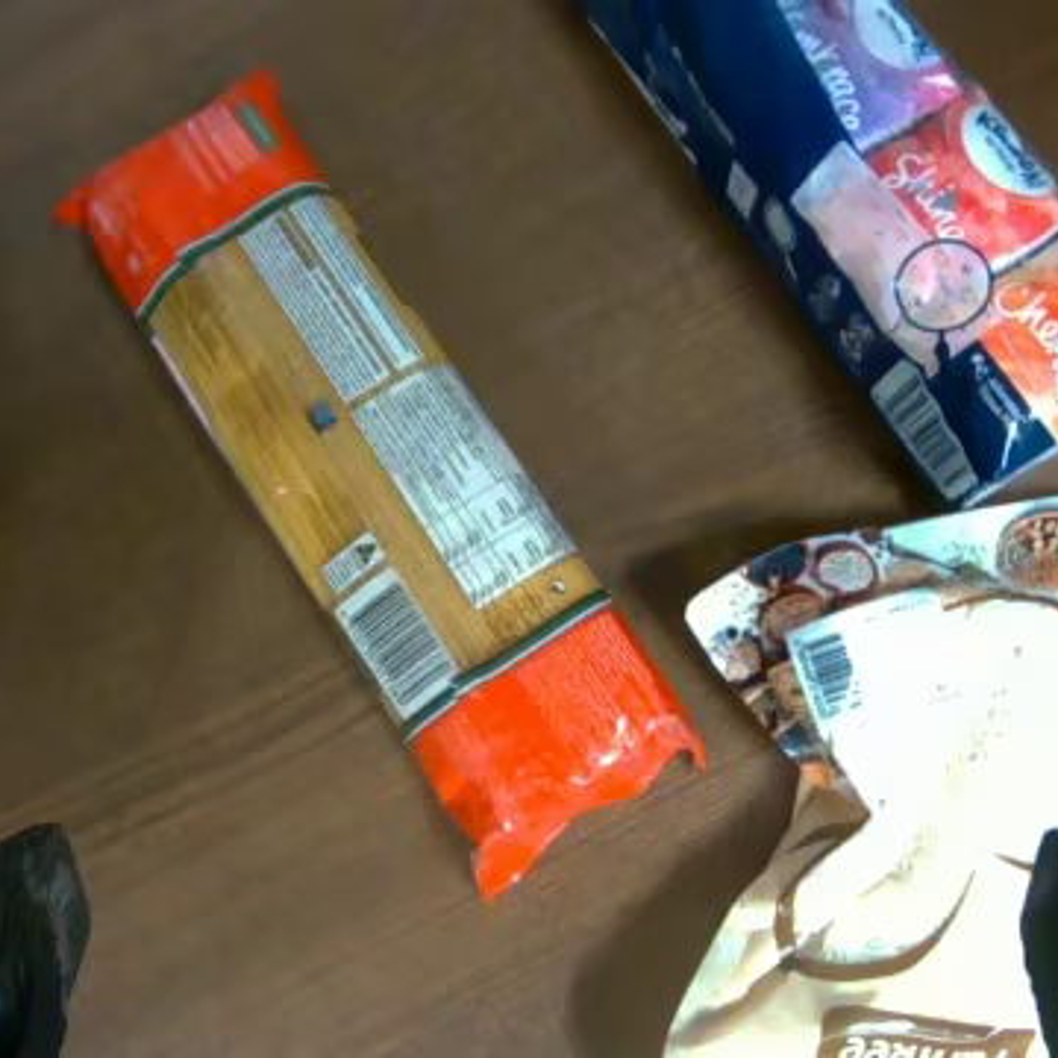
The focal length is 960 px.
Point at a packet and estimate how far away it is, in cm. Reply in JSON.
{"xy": [527, 700], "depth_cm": 30.3}
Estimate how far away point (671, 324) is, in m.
0.353
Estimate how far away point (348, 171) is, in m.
0.374
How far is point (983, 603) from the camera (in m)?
0.293
